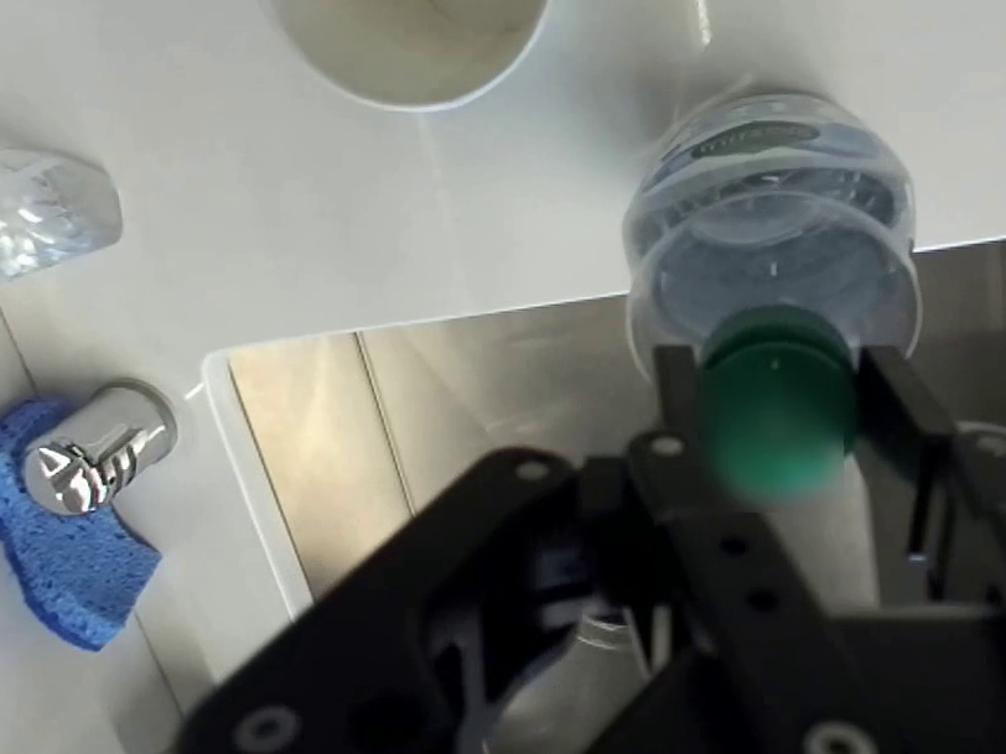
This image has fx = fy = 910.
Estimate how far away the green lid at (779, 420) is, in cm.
16.9
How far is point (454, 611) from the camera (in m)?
0.10
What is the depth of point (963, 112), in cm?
35.5
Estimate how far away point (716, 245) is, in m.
0.20
